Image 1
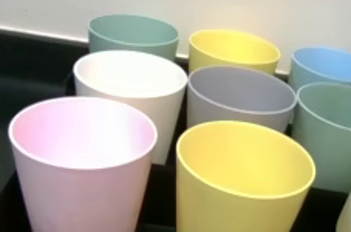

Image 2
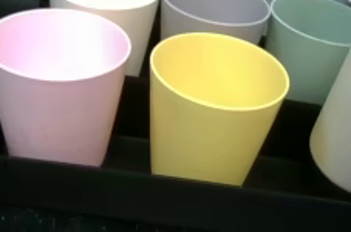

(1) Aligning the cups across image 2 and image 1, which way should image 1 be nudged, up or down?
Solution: up
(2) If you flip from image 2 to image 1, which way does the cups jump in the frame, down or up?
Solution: down
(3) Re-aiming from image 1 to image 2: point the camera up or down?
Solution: down
